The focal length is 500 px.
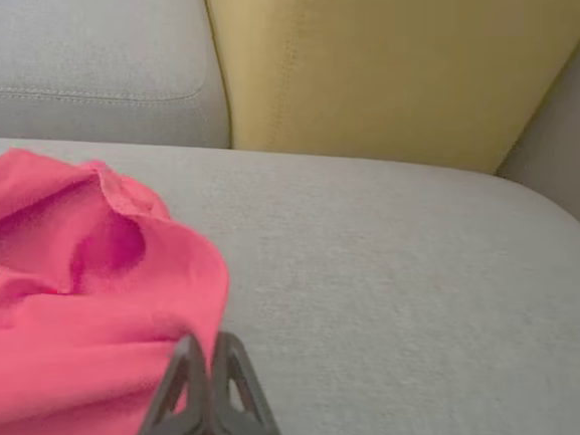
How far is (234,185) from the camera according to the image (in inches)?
15.21

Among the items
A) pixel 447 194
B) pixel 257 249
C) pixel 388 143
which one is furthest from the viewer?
pixel 388 143

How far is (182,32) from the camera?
2.208 ft

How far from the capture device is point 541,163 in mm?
613

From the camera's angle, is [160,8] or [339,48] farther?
[160,8]

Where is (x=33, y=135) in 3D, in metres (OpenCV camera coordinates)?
(-0.276, -0.092, 0.522)

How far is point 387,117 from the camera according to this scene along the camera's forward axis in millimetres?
556

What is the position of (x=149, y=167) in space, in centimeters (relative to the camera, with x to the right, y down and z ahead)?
(-10.8, -3.9, 38.1)

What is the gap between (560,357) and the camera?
0.321 meters

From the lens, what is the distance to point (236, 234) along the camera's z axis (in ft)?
1.094

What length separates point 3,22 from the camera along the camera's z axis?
55.8 centimetres

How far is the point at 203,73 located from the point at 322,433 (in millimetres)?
491

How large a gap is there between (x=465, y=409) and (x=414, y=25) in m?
0.357

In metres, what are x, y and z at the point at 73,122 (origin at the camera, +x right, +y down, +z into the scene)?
(-0.234, -0.105, 0.533)

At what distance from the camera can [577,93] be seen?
0.580 metres

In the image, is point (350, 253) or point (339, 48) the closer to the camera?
point (350, 253)

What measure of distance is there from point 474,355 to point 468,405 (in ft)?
0.124

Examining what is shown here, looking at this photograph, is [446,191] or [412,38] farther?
[412,38]

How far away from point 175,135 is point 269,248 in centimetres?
29.7

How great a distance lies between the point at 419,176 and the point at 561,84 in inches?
9.10

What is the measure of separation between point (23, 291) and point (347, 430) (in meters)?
0.175

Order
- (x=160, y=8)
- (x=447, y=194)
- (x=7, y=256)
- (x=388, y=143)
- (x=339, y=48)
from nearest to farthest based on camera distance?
(x=7, y=256), (x=447, y=194), (x=339, y=48), (x=388, y=143), (x=160, y=8)

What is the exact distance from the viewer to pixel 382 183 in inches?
17.42
